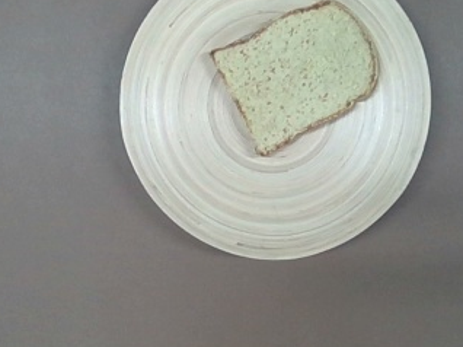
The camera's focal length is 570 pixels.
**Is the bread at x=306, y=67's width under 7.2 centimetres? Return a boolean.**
False

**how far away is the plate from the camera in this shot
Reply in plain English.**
In this image, the depth of the plate is roughly 58.2 centimetres.

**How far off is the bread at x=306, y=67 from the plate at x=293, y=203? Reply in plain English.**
The plate at x=293, y=203 and the bread at x=306, y=67 are 13.6 centimetres apart.

